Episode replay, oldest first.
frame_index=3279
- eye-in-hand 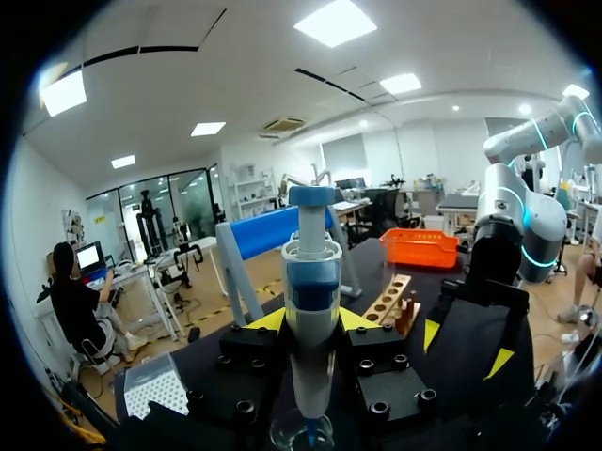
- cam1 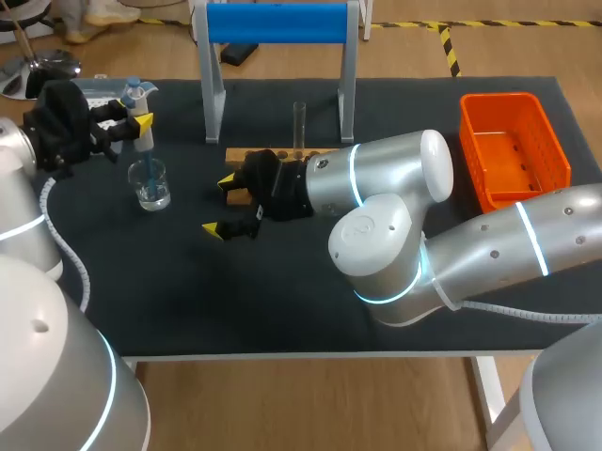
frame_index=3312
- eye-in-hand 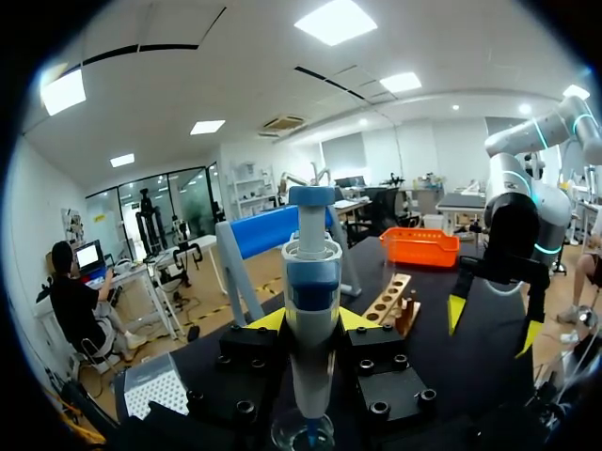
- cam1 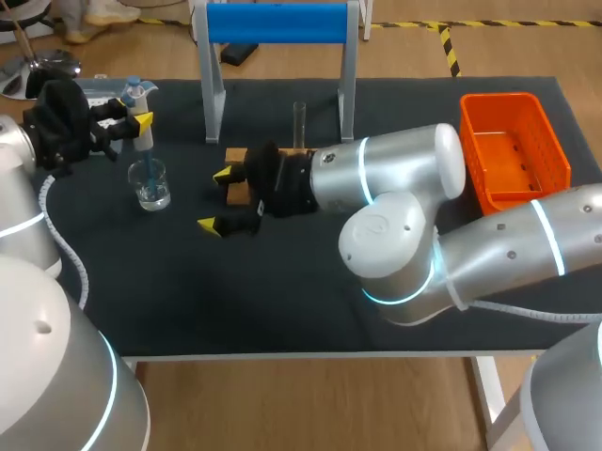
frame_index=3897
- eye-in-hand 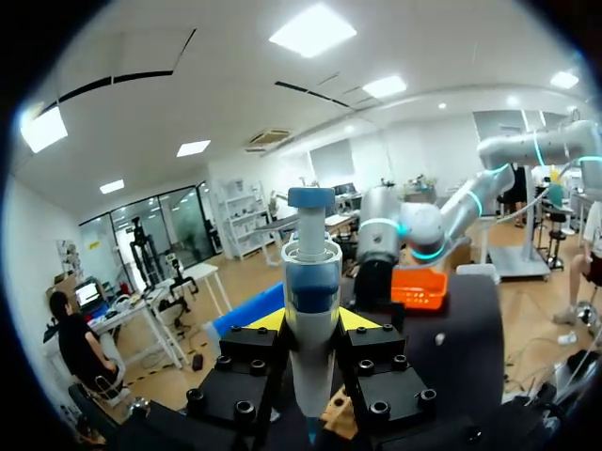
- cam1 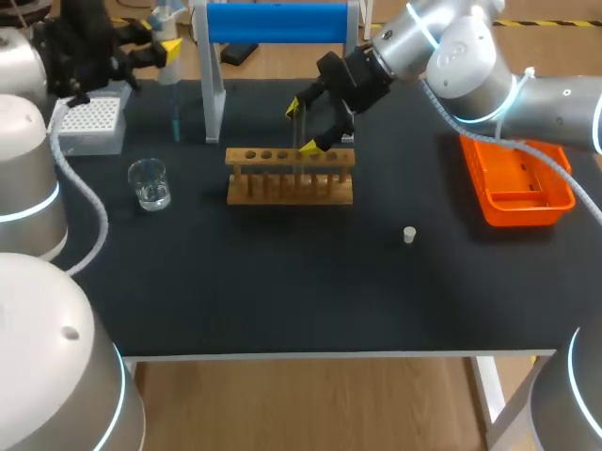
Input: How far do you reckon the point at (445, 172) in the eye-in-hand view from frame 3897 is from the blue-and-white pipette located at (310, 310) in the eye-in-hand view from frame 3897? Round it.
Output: 5.4m
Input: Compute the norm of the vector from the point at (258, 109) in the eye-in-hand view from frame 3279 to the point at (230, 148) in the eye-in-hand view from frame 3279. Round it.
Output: 2.1m
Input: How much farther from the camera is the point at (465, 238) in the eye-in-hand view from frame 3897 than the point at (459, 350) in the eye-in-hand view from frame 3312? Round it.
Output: 1.7m
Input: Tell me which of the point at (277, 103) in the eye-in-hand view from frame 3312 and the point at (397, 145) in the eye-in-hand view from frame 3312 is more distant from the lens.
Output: The point at (397, 145) in the eye-in-hand view from frame 3312
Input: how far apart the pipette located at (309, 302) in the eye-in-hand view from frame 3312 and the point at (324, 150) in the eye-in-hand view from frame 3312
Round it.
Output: 6.9m
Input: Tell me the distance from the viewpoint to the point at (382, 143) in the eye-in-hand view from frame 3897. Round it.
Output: 4.8m
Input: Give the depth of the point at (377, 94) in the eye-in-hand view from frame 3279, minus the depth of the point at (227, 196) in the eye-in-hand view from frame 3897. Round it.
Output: -1.9m
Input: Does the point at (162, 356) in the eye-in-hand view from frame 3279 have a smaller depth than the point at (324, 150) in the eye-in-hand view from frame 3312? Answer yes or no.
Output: Yes
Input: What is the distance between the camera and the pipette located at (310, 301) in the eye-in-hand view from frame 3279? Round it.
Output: 0.1m
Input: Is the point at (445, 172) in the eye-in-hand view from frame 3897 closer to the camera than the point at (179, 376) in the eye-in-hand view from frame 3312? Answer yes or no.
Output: No
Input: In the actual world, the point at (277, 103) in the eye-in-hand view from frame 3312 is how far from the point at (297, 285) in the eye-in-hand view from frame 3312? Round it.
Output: 3.7m
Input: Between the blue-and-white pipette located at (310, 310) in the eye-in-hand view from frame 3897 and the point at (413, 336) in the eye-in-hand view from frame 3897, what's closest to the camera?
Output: The blue-and-white pipette located at (310, 310) in the eye-in-hand view from frame 3897
